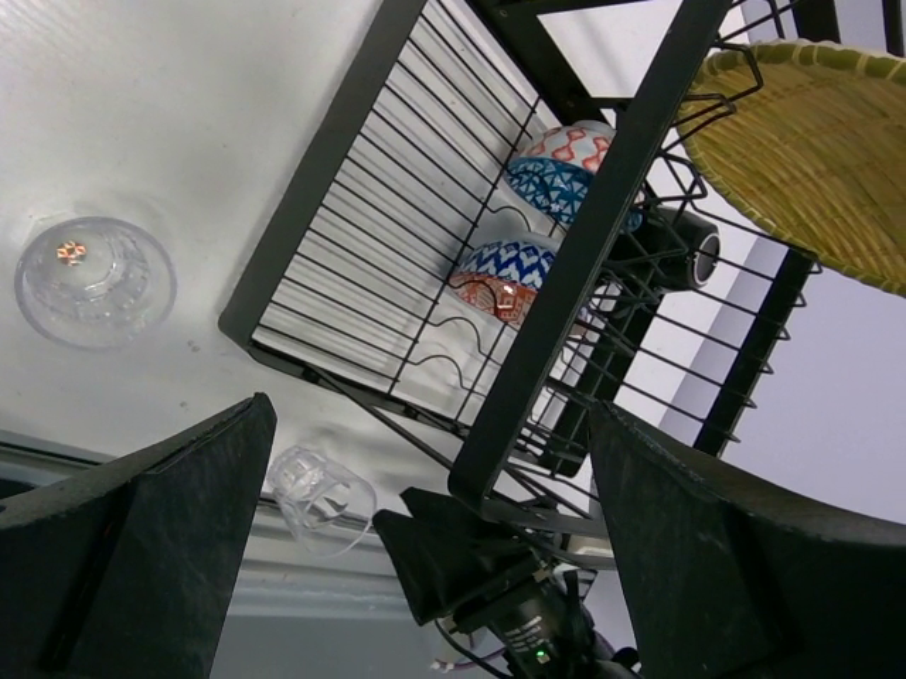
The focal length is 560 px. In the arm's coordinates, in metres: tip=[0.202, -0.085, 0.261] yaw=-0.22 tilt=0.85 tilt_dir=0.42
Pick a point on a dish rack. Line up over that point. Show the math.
Dish rack: pixel (344, 304)
Spot straight below the gripper: (152, 242)
Gap right in the image ≈ 0.120 m
Gap up in the image ≈ -0.065 m
Image right, in the arm's axes = (cos(yaw), sin(yaw)) = (cos(-0.22), sin(-0.22)) = (0.976, -0.218)
Image up, in the arm's axes = (-sin(yaw), cos(yaw)) = (0.218, 0.976)
Move = gap right * image right + gap up * image up = 0.120 * (0.976, -0.218) + (-0.065) * (0.218, 0.976) = (0.103, -0.090) m
Goal = tip + move = (0.202, -0.085) + (0.103, -0.090) = (0.305, -0.175) m
Distance to move = sqrt(0.103^2 + (-0.090)^2) = 0.137 m
Lined up to begin with (within 0.02 m)? 0.137 >= 0.02, so no
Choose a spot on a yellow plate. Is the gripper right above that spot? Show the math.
Yellow plate: pixel (807, 159)
Spot straight below the gripper: (152, 242)
Gap right in the image ≈ 0.226 m
Gap up in the image ≈ 0.052 m
Image right, in the arm's axes = (cos(yaw), sin(yaw)) = (cos(-0.22), sin(-0.22)) = (0.976, -0.218)
Image up, in the arm's axes = (-sin(yaw), cos(yaw)) = (0.218, 0.976)
Move = gap right * image right + gap up * image up = 0.226 * (0.976, -0.218) + 0.052 * (0.218, 0.976) = (0.232, 0.001) m
Goal = tip + move = (0.202, -0.085) + (0.232, 0.001) = (0.434, -0.084) m
Distance to move = sqrt(0.232^2 + 0.001^2) = 0.232 m
Lined up (within 0.02 m)? 0.232 >= 0.02, so no
